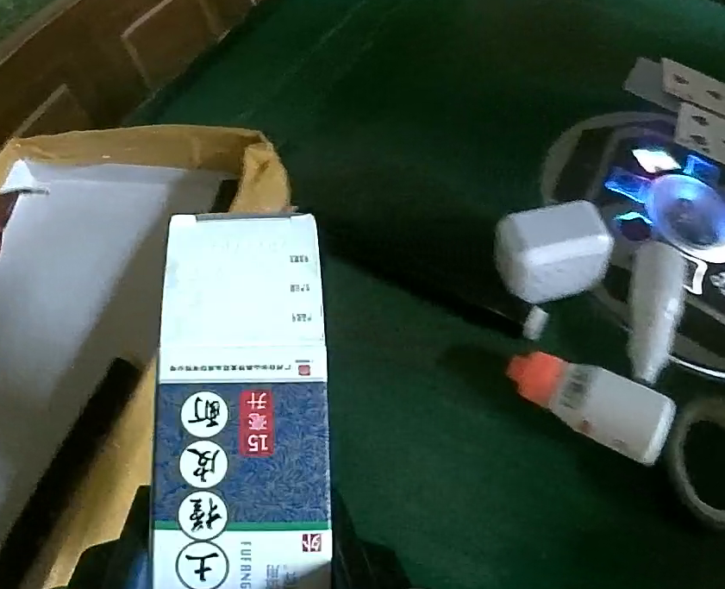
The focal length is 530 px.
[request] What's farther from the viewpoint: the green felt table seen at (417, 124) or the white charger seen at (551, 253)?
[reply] The green felt table.
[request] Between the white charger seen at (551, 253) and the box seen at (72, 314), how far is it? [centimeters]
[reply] Around 25.6 cm.
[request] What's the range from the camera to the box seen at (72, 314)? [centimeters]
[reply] Around 27.5 cm.
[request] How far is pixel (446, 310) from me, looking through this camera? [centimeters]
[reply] Around 25.3 cm.
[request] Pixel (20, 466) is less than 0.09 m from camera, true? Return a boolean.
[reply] False
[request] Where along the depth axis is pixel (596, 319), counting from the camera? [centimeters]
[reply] Around 23.8 cm.
